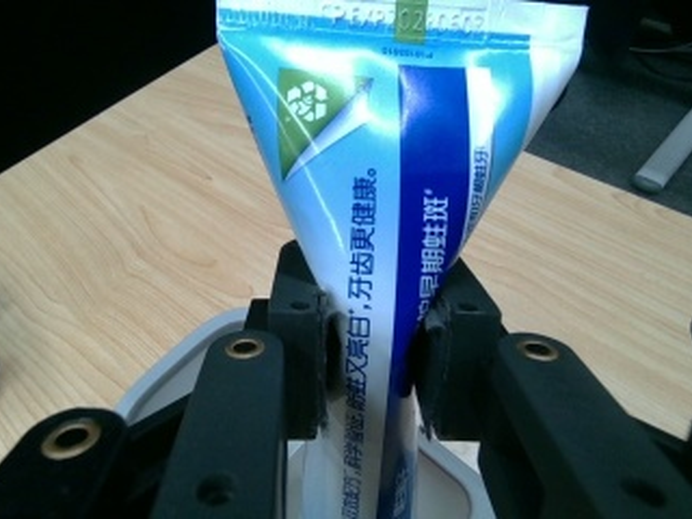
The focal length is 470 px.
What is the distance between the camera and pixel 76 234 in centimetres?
36.4

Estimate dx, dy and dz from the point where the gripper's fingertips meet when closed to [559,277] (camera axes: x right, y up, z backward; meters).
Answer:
(0.135, -0.006, -0.199)

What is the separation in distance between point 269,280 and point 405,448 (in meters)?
0.243

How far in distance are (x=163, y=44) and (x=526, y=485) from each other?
79.9 cm

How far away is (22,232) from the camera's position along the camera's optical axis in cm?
37.1

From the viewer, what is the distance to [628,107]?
1.381 meters

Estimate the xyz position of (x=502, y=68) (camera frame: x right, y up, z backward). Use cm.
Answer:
(2.3, 2.8, -7.0)

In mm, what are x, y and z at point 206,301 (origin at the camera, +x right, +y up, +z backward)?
(-96, -29, -319)

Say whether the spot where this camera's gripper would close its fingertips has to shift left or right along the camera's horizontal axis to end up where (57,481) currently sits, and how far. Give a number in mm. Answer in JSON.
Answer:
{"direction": "left", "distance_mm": 35}

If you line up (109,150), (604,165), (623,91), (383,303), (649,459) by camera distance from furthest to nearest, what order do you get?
(623,91) → (604,165) → (109,150) → (383,303) → (649,459)

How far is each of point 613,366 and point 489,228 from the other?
11.8 centimetres

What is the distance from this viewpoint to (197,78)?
0.486 m

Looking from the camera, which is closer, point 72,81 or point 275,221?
point 275,221

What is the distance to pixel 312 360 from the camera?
76 mm

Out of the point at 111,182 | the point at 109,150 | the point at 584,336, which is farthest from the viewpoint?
the point at 109,150

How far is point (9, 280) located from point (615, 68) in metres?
1.704

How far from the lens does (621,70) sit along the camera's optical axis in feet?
4.868

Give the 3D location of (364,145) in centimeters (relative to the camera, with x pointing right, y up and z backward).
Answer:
(0.3, 1.7, -7.2)

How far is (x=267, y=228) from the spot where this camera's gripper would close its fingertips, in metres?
0.252

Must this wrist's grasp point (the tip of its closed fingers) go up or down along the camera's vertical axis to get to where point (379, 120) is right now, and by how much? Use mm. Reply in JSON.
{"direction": "up", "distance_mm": 27}

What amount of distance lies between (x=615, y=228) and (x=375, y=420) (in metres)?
0.309

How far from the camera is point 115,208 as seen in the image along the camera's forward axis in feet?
1.240

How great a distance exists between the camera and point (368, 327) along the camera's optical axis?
82mm

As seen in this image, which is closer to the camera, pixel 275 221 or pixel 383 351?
pixel 383 351

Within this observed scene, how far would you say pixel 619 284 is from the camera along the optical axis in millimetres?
306

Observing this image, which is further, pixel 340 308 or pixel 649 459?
pixel 340 308

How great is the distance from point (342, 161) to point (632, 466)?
54 mm
